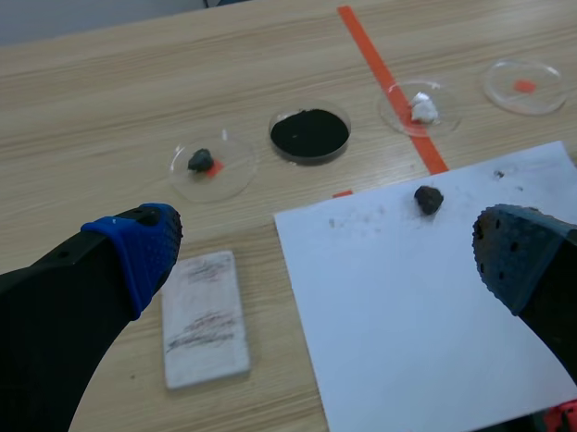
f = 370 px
nearer item, the white slab at [204, 316] vs pixel [443, 54] = the white slab at [204, 316]
pixel [368, 280] camera range = 30.5 cm
depth to pixel [145, 280] = 9.6 cm
pixel [458, 147] z-depth = 37.5 cm
distance from camera to pixel [556, 154] = 35.0 cm
camera depth of pixel [357, 239] = 32.6 cm
